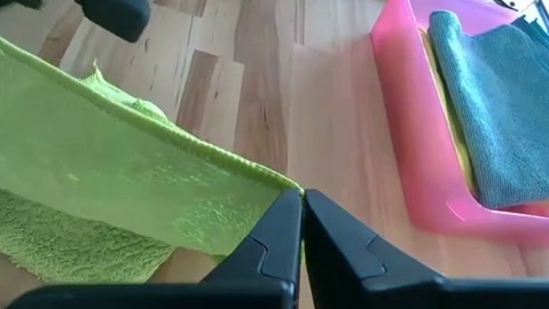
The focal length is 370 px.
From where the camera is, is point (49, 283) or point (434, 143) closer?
point (49, 283)

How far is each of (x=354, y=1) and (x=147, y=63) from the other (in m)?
0.271

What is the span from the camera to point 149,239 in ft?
0.702

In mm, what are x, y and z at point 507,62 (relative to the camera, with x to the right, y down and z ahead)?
(244, -97, 390)

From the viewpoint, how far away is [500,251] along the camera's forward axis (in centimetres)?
32.7

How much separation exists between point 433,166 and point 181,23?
0.785 ft

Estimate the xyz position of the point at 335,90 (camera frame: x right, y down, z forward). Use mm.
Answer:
(57, -60, 350)

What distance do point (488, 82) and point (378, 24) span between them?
12.6cm

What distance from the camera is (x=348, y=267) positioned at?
6.5 cm

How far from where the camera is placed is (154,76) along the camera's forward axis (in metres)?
0.284

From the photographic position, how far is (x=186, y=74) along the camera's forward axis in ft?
0.969

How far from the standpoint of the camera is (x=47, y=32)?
0.267 metres

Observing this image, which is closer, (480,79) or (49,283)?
(49,283)

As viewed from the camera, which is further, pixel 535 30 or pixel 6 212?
pixel 535 30

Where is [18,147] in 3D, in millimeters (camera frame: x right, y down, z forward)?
(-126, -4, 179)

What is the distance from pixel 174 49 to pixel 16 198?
16.2cm

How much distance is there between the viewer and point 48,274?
0.195 m

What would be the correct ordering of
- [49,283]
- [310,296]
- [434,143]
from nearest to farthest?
[49,283], [310,296], [434,143]

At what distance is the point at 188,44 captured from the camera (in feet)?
1.024

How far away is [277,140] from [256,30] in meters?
0.122

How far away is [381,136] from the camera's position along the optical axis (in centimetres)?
34.4

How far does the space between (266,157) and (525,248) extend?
0.818ft

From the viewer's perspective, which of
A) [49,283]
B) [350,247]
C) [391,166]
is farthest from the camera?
[391,166]
